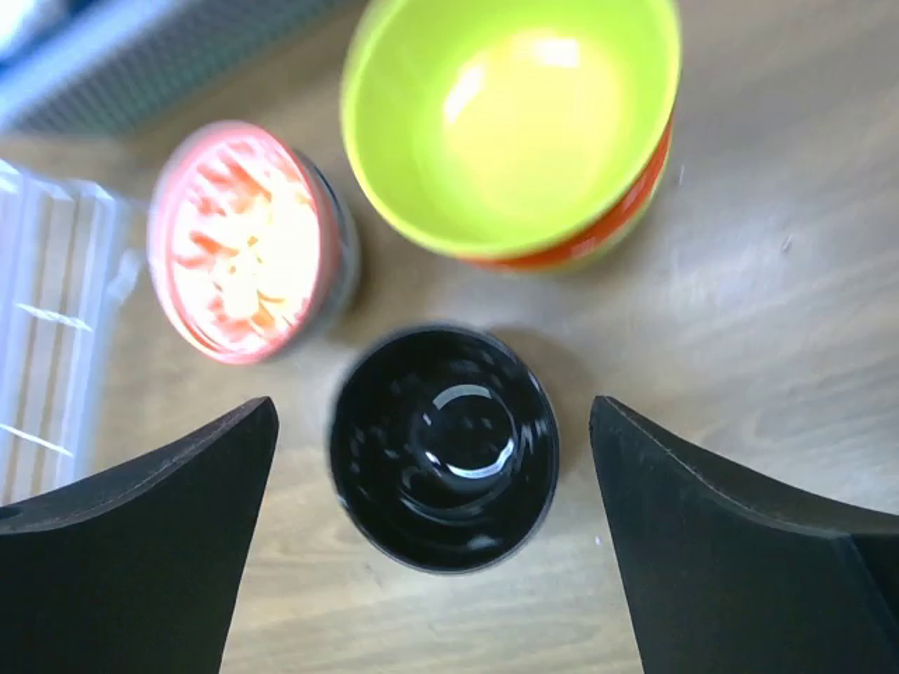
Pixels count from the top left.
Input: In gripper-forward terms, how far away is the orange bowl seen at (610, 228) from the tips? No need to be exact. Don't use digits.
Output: eight centimetres
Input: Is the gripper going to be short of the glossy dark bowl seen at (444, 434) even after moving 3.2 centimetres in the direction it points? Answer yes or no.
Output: yes
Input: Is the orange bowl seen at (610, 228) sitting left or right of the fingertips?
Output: right
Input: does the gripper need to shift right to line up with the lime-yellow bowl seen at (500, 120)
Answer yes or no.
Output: yes
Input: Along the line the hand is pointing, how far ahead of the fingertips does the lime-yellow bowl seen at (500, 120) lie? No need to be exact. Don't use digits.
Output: thirteen centimetres
